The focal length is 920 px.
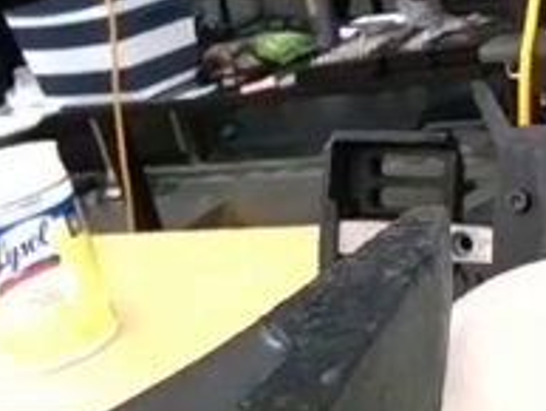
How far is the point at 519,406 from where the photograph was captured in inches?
3.95

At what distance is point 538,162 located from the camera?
21.0 cm

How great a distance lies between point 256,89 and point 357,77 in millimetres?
204

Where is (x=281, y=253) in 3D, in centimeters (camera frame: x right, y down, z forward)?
(1.4, 5.1, 104.0)

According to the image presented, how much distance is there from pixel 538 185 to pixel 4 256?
0.757m

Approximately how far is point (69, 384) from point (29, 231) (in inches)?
5.73

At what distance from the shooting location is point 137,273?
1.117 meters

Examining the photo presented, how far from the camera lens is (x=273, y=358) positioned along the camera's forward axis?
7.4 cm

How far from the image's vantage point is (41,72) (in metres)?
1.981

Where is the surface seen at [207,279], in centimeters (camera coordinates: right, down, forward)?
(-6.2, 7.7, 104.7)

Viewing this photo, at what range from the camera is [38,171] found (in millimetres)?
906

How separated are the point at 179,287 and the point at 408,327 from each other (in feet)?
3.212

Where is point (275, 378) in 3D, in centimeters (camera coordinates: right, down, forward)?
(0.1, 1.2, 7.0)

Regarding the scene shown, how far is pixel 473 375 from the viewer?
0.340 ft

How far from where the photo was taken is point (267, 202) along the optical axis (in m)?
2.589

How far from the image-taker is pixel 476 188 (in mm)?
242
